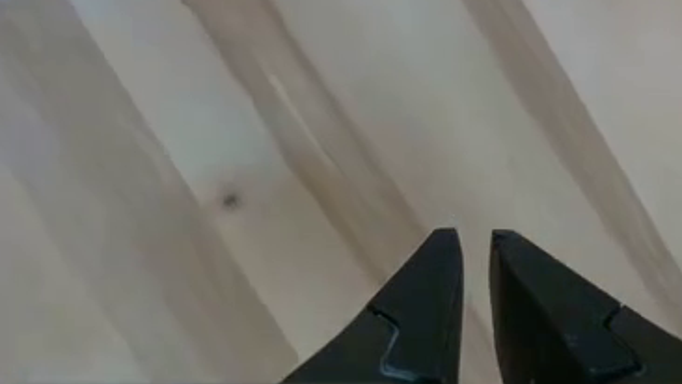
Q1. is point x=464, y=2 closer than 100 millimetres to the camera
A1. No.

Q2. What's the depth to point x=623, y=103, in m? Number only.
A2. 0.207

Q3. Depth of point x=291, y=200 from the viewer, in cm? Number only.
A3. 20.9

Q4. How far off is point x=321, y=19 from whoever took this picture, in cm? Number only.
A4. 20.6

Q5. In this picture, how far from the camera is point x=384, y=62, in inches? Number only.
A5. 8.1

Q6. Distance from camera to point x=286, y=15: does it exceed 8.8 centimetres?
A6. Yes.

